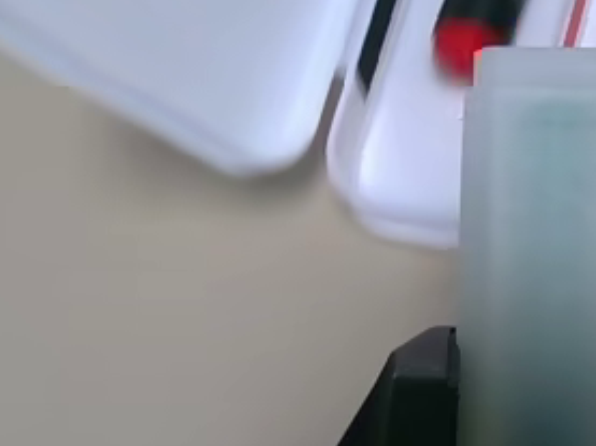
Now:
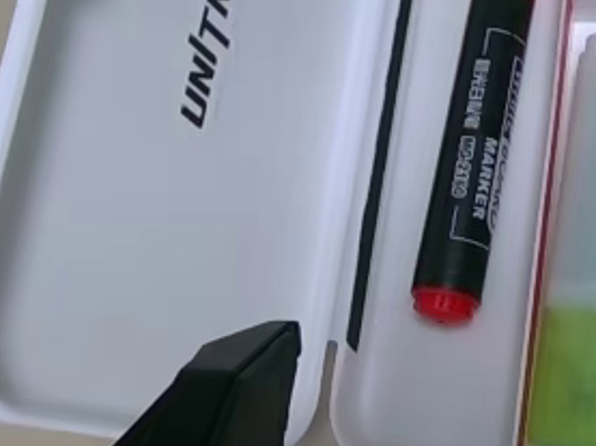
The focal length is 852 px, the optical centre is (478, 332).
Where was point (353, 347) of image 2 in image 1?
[365, 86]
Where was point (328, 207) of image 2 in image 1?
out of view
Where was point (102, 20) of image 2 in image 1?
out of view
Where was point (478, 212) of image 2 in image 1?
out of view
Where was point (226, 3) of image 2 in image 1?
out of view
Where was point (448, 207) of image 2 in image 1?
out of view
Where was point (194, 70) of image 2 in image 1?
out of view
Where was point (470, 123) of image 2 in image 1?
out of view
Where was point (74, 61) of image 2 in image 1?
out of view
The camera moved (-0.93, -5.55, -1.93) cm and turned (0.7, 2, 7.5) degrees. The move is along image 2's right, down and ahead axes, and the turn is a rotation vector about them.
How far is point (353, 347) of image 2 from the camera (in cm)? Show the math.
Match in image 1: (365, 86)
Lens distortion: small
With the camera's turn undone = (365, 86) rotated by (-0.7, -2, -7.5) degrees = (304, 115)
Parallax in y = 115 - 347 = -232 px
Pixels from centre = 115 - 332 = -217 px
Depth = (focal length * move down - pixels from centre * move ahead) / parallax = (852 * (-5.55) - (-217) * (-1.93)) / (-232) = (-4728.6 - 418.81) / (-232) = -5147.41 / (-232) = 22.2 cm
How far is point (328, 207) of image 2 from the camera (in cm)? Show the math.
Match in image 1: out of view, so can't triangulate
Estimated depth ~ 22.6 cm
